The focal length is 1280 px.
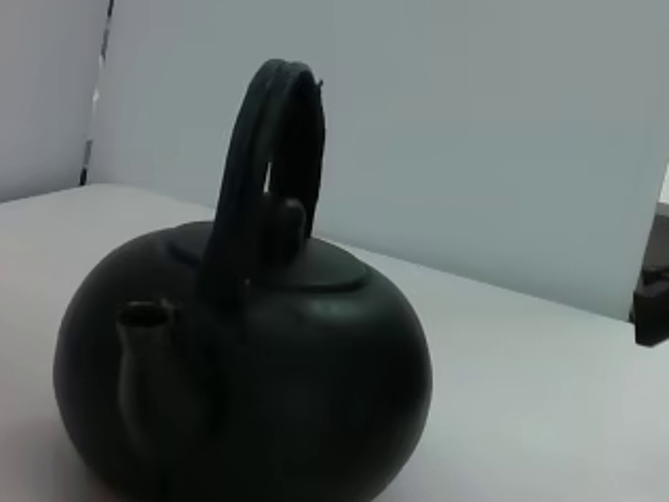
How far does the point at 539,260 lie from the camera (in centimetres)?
85.0

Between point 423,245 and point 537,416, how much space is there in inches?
10.89

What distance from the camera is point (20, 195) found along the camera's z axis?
2.805 feet

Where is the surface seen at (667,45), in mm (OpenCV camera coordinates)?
(209, -129, 796)

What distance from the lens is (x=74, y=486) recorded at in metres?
0.453

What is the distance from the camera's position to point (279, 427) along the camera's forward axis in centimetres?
41.0

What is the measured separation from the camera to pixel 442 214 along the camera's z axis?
864 millimetres

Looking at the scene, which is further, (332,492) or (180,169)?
(180,169)

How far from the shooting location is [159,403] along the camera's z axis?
0.379m

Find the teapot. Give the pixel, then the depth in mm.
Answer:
[250, 365], 406 mm

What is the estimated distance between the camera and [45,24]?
82.5 centimetres

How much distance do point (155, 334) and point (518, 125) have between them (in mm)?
520

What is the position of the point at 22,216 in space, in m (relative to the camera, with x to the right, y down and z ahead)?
(-0.191, -0.022, 0.794)

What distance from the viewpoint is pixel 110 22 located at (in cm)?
90.3

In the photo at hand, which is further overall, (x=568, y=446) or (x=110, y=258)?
(x=568, y=446)

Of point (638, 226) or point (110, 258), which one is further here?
point (638, 226)

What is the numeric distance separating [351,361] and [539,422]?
0.205 metres

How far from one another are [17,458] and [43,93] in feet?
1.398
